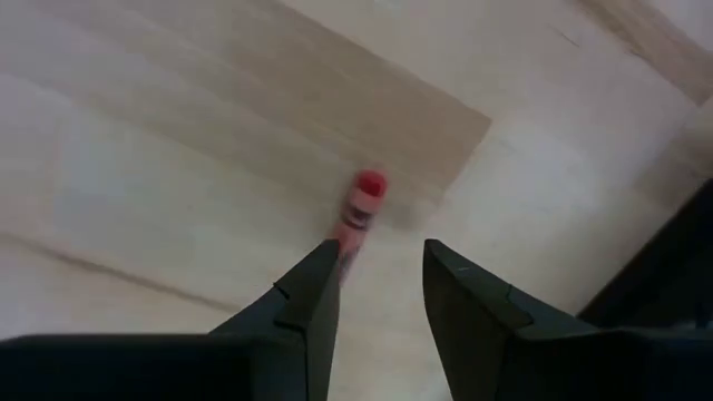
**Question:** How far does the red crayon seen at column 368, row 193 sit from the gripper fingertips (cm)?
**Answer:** around 2 cm

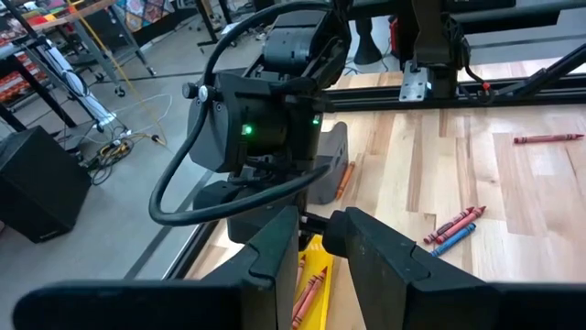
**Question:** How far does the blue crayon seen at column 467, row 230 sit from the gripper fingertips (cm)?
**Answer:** around 37 cm

